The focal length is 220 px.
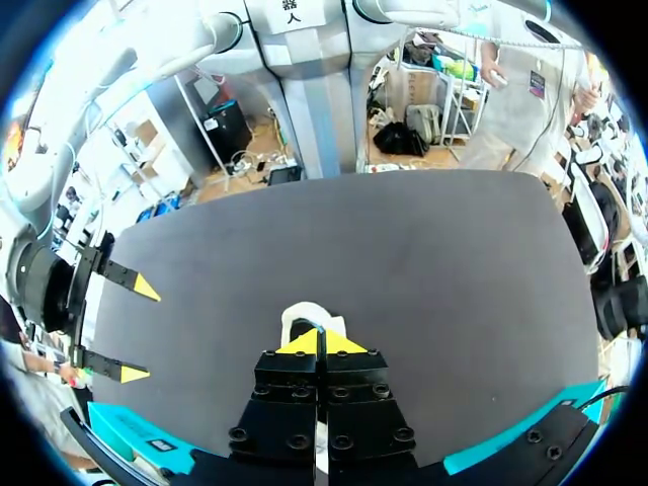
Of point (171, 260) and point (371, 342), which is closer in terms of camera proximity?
point (371, 342)

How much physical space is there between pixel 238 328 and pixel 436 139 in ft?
6.807

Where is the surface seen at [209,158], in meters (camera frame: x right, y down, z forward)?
(-1.152, -0.911, 1.827)

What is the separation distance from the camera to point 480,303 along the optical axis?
311mm

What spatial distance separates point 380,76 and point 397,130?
0.764 meters

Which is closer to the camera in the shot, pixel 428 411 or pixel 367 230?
pixel 428 411

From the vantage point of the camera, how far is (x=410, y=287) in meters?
0.356

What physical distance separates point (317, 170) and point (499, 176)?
2.279 feet

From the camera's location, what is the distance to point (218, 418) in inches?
10.77

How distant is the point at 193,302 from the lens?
40.7 cm

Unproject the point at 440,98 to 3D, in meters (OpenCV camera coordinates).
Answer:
(1.072, -1.350, 1.364)

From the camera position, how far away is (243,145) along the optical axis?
6.580ft

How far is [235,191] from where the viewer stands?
5.677 ft

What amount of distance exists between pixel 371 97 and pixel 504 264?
233.7cm

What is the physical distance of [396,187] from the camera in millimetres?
475

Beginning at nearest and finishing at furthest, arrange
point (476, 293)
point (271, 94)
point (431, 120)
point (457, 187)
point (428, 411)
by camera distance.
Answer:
1. point (428, 411)
2. point (476, 293)
3. point (457, 187)
4. point (271, 94)
5. point (431, 120)

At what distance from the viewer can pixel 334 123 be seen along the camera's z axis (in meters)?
0.655

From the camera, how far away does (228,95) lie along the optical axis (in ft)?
5.845

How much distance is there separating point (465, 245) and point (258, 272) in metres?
0.432

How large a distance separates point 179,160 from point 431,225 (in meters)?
2.064

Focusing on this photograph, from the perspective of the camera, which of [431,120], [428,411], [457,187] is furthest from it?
[431,120]

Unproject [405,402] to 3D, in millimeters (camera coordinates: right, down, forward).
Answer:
(133, 247, 258)

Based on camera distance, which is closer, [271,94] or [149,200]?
[271,94]
